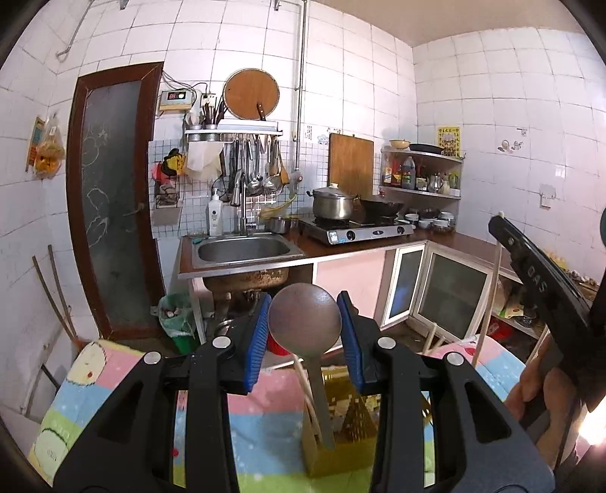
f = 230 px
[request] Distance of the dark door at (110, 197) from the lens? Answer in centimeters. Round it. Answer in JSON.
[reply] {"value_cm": 106}
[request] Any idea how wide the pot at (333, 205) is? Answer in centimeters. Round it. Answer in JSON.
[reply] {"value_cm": 24}
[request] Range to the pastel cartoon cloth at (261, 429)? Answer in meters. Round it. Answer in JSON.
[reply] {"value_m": 0.28}
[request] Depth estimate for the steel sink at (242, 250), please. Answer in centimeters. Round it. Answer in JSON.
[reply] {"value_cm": 115}
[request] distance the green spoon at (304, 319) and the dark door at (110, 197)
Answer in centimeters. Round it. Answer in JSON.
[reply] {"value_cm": 156}
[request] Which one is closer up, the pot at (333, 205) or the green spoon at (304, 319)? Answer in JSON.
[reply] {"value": "green spoon"}
